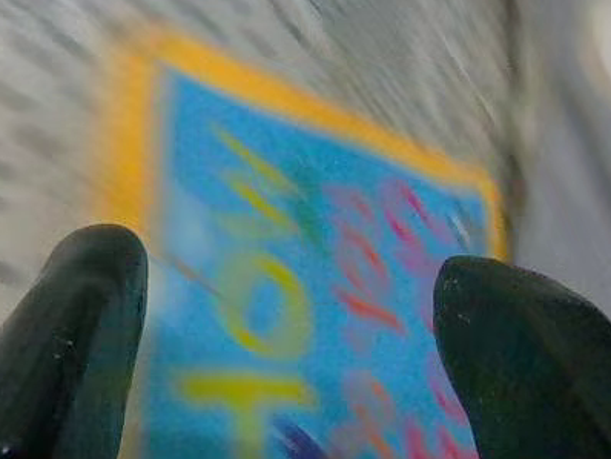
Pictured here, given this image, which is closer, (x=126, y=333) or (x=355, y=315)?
(x=126, y=333)

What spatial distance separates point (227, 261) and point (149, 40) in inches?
2.79

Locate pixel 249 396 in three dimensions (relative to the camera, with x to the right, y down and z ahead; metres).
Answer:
(-0.015, 0.045, 0.167)

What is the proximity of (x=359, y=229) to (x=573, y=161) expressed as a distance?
13.6 centimetres

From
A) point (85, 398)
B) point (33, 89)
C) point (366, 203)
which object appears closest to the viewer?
point (85, 398)

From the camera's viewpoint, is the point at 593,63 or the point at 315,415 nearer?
the point at 315,415

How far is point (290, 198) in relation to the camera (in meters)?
0.197

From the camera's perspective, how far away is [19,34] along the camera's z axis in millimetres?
159

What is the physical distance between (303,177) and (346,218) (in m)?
0.020

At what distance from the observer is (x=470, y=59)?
0.297 meters

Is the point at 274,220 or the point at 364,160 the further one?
the point at 364,160

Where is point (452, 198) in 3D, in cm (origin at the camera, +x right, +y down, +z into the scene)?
(5.7, -1.2, 25.2)

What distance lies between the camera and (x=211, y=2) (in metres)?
0.204

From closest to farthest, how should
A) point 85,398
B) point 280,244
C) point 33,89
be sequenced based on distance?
1. point 85,398
2. point 33,89
3. point 280,244

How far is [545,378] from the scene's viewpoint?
0.074 m

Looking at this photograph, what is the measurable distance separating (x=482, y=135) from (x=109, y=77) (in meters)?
0.174

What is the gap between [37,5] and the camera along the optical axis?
16.5cm

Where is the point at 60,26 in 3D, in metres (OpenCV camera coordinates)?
(-0.068, -0.056, 0.167)

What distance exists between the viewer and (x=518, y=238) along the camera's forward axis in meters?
0.275

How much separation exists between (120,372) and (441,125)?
210mm

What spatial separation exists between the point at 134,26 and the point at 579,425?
162 mm

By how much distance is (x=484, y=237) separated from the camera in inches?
10.13

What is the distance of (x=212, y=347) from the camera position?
16.4 centimetres
